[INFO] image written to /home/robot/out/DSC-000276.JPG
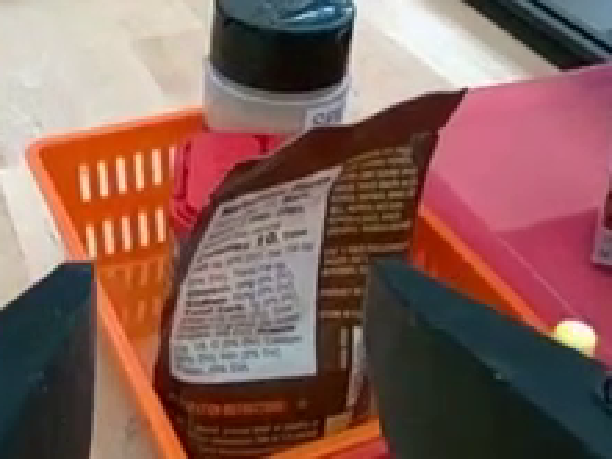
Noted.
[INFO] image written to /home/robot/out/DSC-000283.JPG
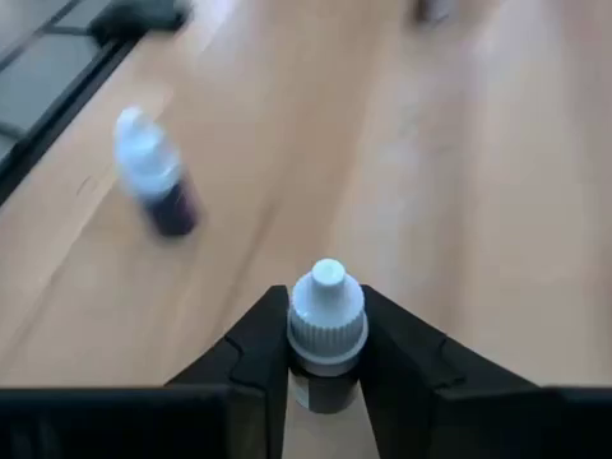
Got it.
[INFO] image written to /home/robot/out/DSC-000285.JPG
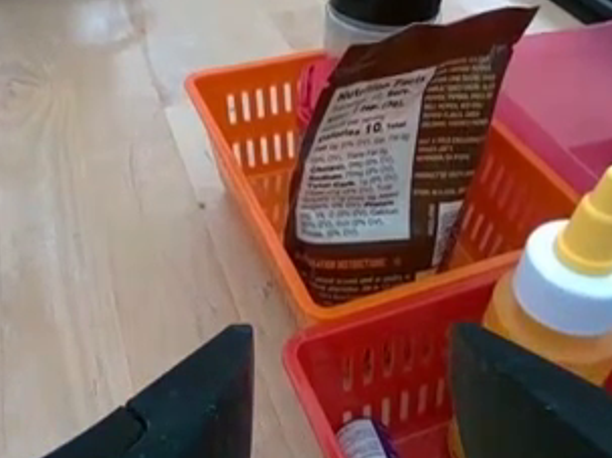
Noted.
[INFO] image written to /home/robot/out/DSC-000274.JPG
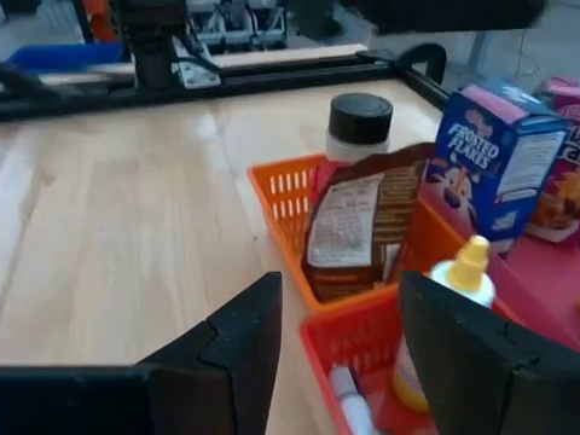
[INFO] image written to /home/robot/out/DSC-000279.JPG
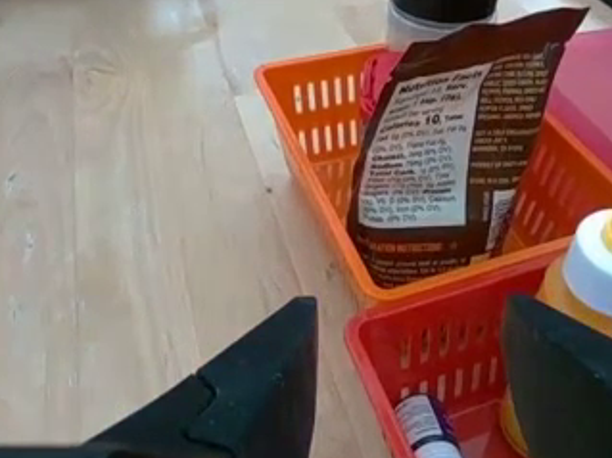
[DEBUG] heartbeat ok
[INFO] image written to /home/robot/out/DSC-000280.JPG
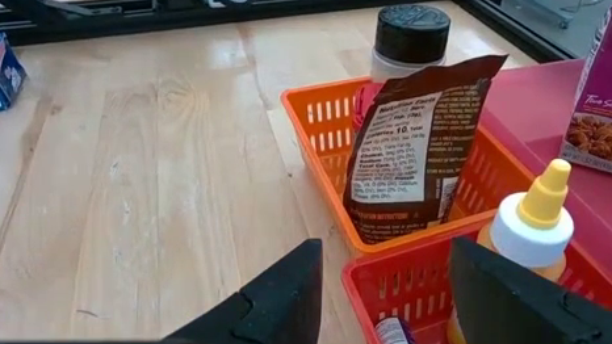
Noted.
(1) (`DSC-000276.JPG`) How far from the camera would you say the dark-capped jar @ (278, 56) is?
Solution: Approximately 0.267 m
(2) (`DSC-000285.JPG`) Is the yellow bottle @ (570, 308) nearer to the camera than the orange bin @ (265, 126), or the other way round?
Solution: The yellow bottle
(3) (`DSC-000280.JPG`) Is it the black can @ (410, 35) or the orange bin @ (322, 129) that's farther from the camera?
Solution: The orange bin
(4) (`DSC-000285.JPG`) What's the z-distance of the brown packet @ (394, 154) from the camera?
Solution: Approximately 0.212 m
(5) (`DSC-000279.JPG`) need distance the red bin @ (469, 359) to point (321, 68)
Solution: Approximately 0.159 m
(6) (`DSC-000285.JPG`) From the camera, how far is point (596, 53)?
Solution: Approximately 0.322 m
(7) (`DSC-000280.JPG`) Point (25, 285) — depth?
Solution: Approximately 0.258 m
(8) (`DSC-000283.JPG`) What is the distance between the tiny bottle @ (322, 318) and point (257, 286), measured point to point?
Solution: Approximately 0.063 m
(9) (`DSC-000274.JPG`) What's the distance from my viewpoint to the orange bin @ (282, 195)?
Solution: Approximately 0.335 m
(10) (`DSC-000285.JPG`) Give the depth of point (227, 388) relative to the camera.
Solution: Approximately 0.081 m
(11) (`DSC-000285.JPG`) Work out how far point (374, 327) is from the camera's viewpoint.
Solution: Approximately 0.196 m
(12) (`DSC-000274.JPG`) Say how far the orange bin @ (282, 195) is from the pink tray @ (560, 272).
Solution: Approximately 0.232 m
